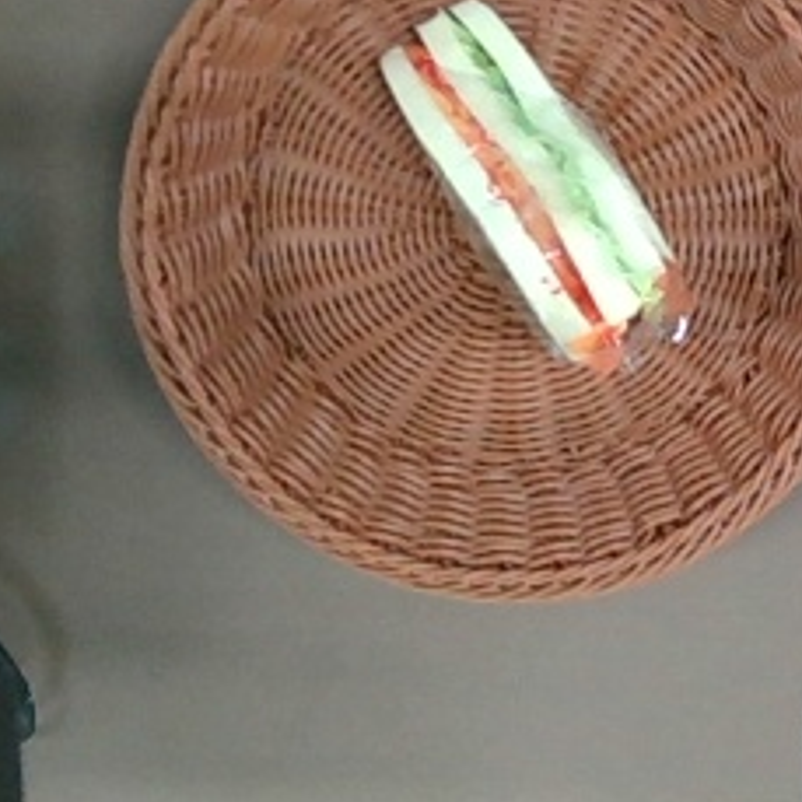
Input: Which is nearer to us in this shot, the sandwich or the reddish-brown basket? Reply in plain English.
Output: The nearer one is the sandwich.
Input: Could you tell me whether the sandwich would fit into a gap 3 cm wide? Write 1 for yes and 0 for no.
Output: 0
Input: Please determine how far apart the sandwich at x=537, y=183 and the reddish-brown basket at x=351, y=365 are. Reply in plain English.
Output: roughly 15.1 cm
